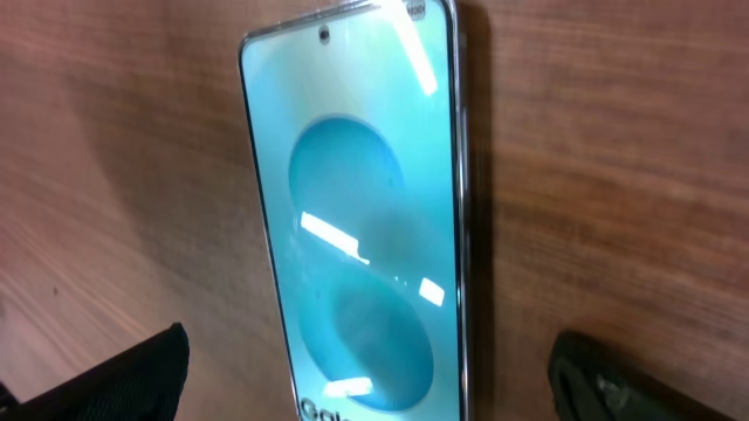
What distance lies between the phone located at <349, 69> and the tips of the gripper?
a: 0.345 m
b: 0.203 m
c: 0.119 m
d: 0.070 m
d
